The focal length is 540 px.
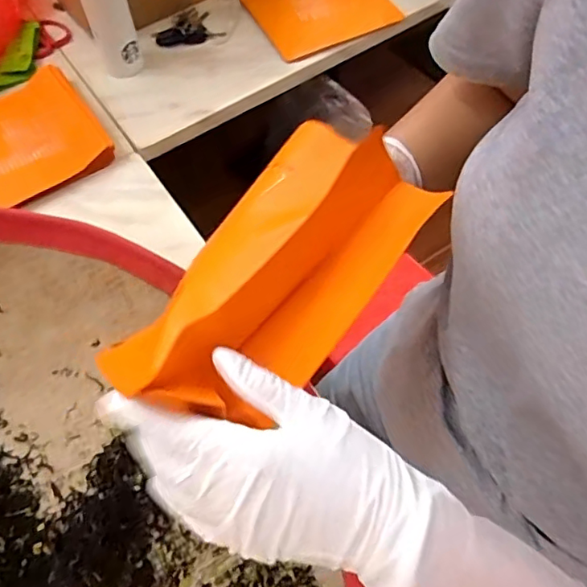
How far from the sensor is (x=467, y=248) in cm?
30.4

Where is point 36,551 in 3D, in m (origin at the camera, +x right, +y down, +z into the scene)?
(-0.265, 0.265, 0.561)

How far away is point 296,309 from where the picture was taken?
1.092ft

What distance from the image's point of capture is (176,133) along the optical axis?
859 mm

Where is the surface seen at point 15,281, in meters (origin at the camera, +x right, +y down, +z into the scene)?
(-0.344, -0.015, 0.658)

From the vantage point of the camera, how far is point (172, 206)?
0.785 m

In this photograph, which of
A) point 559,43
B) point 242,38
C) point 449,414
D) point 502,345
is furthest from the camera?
point 242,38

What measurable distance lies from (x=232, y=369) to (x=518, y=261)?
151 mm

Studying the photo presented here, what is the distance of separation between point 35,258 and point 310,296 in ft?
1.507

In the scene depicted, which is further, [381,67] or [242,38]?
[381,67]

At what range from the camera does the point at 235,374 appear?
0.908 ft

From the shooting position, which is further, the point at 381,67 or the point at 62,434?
the point at 381,67

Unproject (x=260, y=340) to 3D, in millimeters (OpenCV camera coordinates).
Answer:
(-20, 28, 322)

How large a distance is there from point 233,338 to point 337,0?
35.73 inches

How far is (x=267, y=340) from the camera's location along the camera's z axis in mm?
322

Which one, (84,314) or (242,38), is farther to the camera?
(242,38)

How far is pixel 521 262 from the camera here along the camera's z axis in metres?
0.268

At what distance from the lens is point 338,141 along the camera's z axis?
38.5 centimetres

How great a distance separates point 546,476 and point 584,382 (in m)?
0.116

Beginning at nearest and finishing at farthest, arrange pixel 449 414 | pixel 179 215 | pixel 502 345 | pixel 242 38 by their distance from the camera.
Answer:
pixel 502 345
pixel 449 414
pixel 179 215
pixel 242 38

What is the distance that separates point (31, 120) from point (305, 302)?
28.97 inches

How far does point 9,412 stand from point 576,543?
0.587m

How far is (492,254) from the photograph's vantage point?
282 millimetres
